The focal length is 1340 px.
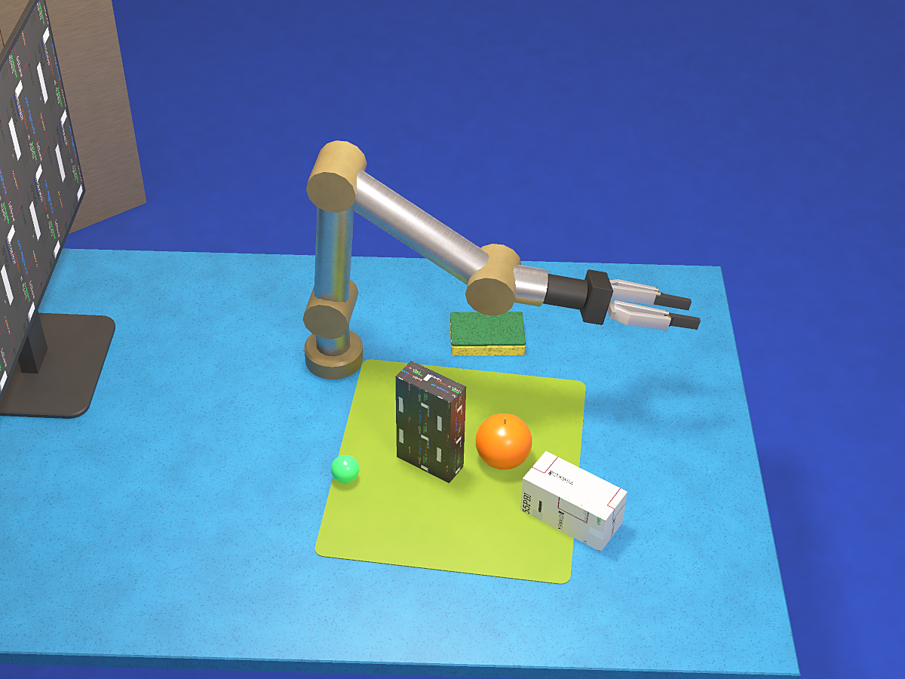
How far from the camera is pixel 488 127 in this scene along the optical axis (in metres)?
3.675

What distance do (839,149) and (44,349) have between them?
2.362m

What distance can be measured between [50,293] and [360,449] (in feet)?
2.025

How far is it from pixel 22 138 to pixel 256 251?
1392mm

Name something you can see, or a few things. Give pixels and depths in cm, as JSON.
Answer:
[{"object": "box", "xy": [573, 500], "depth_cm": 178.4}, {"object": "ball", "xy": [345, 468], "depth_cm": 186.1}]

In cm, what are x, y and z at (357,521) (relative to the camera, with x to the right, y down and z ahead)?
(-13.0, 25.0, 183.8)

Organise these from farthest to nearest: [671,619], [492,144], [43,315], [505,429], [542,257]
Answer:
[492,144]
[542,257]
[43,315]
[505,429]
[671,619]

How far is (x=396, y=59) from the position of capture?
3.918 m

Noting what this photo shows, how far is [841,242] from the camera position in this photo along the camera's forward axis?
333.3cm

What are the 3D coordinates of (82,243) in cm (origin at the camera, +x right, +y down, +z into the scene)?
(-90.6, -23.6, 327.9)

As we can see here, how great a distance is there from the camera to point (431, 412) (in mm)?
1816

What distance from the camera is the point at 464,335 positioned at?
2078 mm

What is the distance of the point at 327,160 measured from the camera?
1796mm

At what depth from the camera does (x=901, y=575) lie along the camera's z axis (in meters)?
2.588

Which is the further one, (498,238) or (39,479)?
(498,238)

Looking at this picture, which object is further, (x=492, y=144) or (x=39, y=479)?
(x=492, y=144)

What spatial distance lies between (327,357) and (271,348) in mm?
116

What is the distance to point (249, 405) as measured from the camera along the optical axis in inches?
78.67
